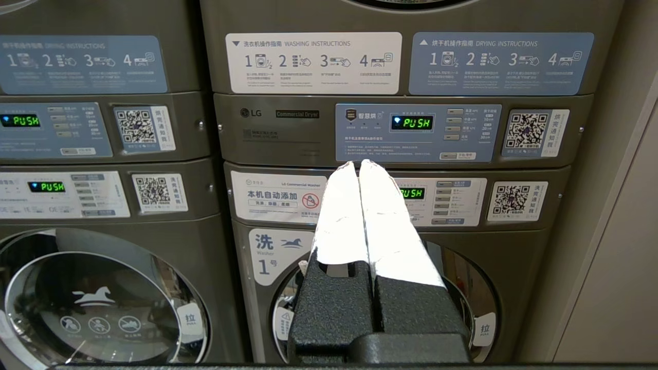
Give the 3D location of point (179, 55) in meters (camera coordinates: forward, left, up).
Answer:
(0.586, 0.265, 0.230)

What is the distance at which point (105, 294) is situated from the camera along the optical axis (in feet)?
2.630

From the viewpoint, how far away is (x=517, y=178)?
24.42 inches

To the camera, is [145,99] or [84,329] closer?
[145,99]

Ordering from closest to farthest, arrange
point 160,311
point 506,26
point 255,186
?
point 506,26, point 255,186, point 160,311

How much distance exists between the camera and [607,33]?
52.4 cm

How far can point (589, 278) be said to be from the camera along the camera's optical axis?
2.337ft

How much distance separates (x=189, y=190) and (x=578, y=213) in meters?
0.805

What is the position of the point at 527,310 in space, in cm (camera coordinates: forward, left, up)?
(84.1, -50.2, -31.7)

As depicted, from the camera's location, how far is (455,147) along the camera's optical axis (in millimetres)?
589

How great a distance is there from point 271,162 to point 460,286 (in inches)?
19.46

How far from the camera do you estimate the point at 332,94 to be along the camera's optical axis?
563 mm

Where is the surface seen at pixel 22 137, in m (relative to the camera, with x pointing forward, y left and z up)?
(0.621, 0.574, 0.089)

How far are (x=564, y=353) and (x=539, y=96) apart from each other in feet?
2.151

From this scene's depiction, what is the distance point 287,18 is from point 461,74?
0.954ft

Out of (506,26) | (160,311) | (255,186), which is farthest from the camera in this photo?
(160,311)

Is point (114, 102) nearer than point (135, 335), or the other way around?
point (114, 102)

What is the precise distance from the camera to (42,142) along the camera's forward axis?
0.624m

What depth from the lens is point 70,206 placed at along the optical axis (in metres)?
0.682

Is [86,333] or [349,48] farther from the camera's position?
[86,333]

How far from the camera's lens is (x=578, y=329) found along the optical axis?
2.537ft

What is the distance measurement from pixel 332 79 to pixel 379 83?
0.076 metres

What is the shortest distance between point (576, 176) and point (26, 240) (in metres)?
1.174
